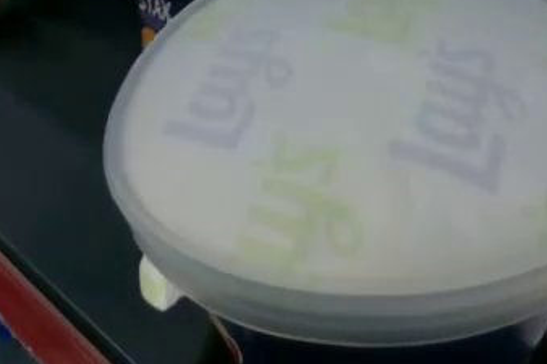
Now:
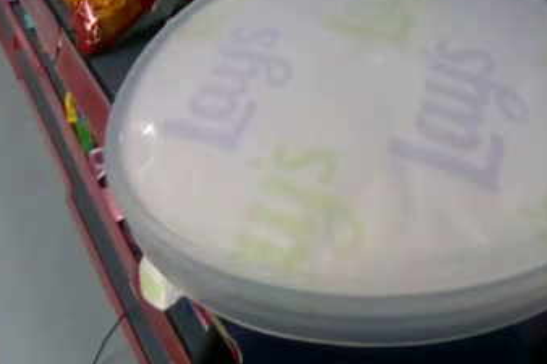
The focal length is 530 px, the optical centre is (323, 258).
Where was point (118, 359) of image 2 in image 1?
out of view
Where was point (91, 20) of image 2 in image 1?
out of view
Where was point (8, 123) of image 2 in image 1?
out of view
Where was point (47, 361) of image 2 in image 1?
out of view
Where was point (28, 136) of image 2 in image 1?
out of view
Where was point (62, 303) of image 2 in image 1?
out of view
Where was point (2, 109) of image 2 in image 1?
out of view
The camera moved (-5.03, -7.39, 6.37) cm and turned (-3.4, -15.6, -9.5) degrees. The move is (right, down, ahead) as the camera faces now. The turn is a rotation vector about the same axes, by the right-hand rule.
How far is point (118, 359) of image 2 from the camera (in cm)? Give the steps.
In image 1: out of view, so can't triangulate
Depth ≈ 126.4 cm
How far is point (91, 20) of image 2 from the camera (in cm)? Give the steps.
In image 1: out of view, so can't triangulate
Depth ≈ 55.9 cm
